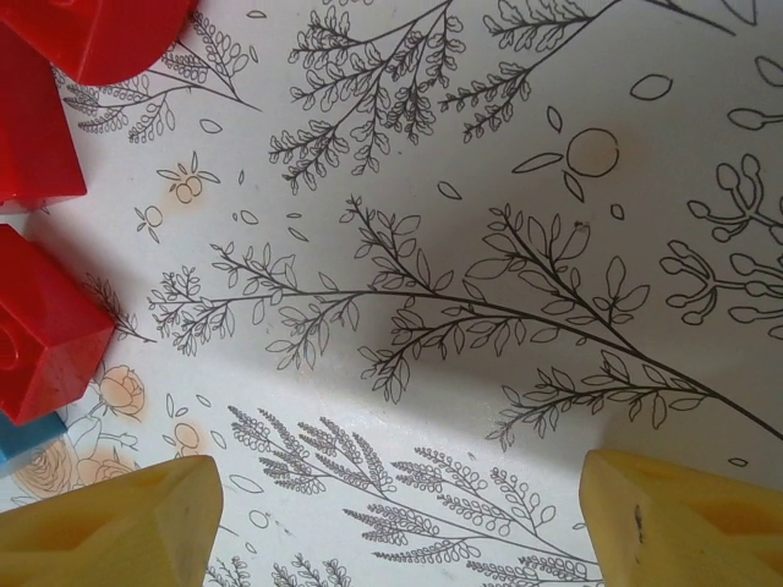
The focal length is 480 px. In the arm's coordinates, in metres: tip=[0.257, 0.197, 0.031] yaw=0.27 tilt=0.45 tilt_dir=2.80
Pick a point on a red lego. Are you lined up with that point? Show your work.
Red lego: at (55, 333)
Where the gripper would land: (431, 430)
Error right in the picture ≈ -0.094 m
Error up in the picture ≈ 0.021 m
Picture right, in the arm's axes = (cos(yaw), sin(yaw)) = (cos(0.27), sin(0.27)) = (0.964, 0.267)
Picture up, in the arm's axes = (-sin(yaw), cos(yaw)) = (-0.267, 0.964)
Move = error right * picture right + error up * picture up = -0.094 * (0.964, 0.267) + 0.021 * (-0.267, 0.964) = (-0.096, -0.005) m
Target = tip + move = (0.257, 0.197) + (-0.096, -0.005) = (0.161, 0.192) m
Length of the move = sqrt((-0.096)^2 + (-0.005)^2) = 0.096 m
Lined up (within 0.02 m)? 0.096 >= 0.02, so no
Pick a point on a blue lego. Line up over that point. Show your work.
Blue lego: at (17, 439)
Where the gripper would land: (431, 430)
Error right in the picture ≈ -0.131 m
Error up in the picture ≈ -0.019 m
Picture right, in the arm's axes = (cos(yaw), sin(yaw)) = (cos(0.27), sin(0.27)) = (0.964, 0.267)
Picture up, in the arm's axes = (-sin(yaw), cos(yaw)) = (-0.267, 0.964)
Move = error right * picture right + error up * picture up = -0.131 * (0.964, 0.267) + (-0.019) * (-0.267, 0.964) = (-0.121, -0.053) m
Target = tip + move = (0.257, 0.197) + (-0.121, -0.053) = (0.136, 0.144) m
Length of the move = sqrt((-0.121)^2 + (-0.053)^2) = 0.132 m
Lined up already (within 0.02 m)? 0.132 >= 0.02, so no
